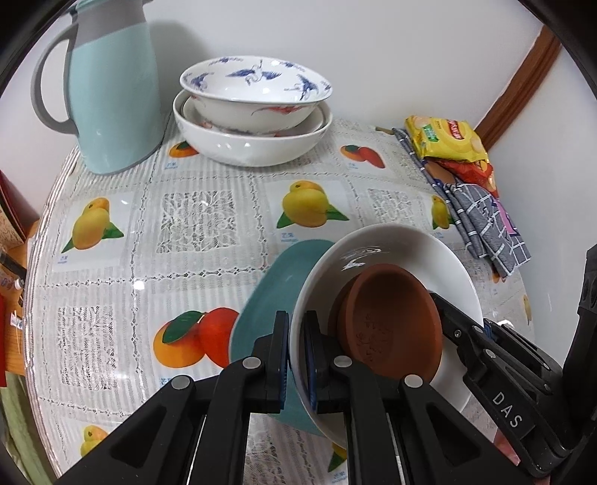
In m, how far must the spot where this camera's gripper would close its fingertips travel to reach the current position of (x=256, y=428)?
0.105

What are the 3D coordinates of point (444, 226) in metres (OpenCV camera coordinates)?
(0.246, -0.055, 0.317)

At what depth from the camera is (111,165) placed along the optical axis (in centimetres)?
19.7

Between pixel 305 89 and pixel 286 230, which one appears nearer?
pixel 286 230

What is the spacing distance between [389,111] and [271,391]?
20.81 inches

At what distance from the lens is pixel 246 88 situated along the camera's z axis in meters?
0.260

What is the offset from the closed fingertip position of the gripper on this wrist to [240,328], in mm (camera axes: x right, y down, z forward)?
(-32, 7, 2)

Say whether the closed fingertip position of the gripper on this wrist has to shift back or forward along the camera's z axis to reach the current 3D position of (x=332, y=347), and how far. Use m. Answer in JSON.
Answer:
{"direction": "back", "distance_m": 0.043}

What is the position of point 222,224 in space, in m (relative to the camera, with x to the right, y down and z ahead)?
(-0.070, -0.034, 0.213)

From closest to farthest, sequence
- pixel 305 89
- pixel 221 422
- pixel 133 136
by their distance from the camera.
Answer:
pixel 221 422 < pixel 133 136 < pixel 305 89

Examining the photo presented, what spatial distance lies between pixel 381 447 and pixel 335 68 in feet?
1.480

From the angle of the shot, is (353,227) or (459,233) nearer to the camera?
(353,227)

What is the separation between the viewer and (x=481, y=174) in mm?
365

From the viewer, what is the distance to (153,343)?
15.2 centimetres

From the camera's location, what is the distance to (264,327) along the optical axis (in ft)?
0.456

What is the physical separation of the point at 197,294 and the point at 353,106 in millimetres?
427

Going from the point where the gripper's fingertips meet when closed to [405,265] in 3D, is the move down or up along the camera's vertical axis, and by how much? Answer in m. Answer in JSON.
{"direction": "up", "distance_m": 0.031}

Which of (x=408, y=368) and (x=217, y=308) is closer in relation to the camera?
(x=408, y=368)

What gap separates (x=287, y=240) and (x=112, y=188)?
217mm

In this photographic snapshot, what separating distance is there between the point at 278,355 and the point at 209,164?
24.1 cm

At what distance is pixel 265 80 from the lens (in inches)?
10.17

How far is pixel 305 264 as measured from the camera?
167 millimetres

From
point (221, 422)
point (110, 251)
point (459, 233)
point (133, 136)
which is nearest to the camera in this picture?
point (221, 422)

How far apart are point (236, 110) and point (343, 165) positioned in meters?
0.174

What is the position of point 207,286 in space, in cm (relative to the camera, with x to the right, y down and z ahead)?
(-7.4, 2.3, 18.5)

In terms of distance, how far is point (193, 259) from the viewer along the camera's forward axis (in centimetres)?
19.1

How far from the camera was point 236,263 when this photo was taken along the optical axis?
0.653 ft
